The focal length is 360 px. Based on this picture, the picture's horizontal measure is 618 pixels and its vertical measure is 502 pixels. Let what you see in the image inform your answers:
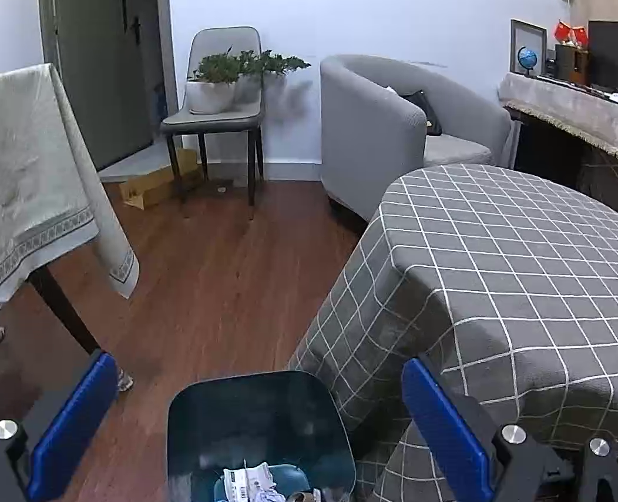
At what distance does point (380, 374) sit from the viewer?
0.372 m

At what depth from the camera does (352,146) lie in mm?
1245

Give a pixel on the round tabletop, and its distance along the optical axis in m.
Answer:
(524, 264), 0.311 m

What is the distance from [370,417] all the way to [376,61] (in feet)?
4.965

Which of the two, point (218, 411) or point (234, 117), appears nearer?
point (218, 411)

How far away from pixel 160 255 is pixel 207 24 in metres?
1.185

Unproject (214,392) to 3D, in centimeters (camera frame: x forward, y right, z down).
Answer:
(48.0, -13.2, 20.5)

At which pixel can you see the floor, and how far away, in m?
(201,288), 1.105 m

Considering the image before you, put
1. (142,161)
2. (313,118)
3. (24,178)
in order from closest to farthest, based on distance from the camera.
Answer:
(24,178), (313,118), (142,161)

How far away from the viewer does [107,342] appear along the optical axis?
2.852ft

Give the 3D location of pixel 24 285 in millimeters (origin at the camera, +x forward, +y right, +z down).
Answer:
(1046, -1058, 133)

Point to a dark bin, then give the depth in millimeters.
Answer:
[261,451], 611 millimeters

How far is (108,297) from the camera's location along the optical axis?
1033mm

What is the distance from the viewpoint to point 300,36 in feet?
5.038

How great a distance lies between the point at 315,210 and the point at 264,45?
86.0 centimetres

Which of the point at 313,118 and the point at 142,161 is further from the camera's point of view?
the point at 142,161

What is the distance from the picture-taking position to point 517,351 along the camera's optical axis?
218mm

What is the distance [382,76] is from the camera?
147.7 centimetres

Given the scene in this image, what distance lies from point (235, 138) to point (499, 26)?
1.576 meters

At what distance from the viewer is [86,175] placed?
48.3cm
